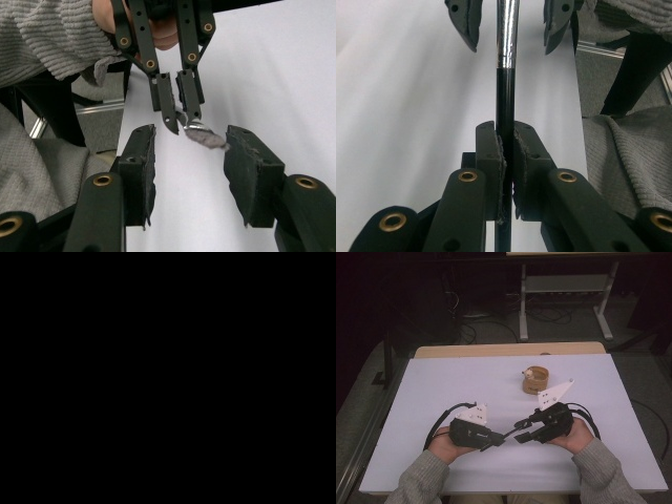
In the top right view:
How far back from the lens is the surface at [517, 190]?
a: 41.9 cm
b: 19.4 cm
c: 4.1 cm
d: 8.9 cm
d
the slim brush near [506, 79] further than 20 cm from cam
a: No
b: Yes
a
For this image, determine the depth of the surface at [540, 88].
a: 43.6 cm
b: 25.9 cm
b
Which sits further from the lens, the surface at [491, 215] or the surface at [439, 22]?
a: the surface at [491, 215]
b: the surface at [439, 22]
b
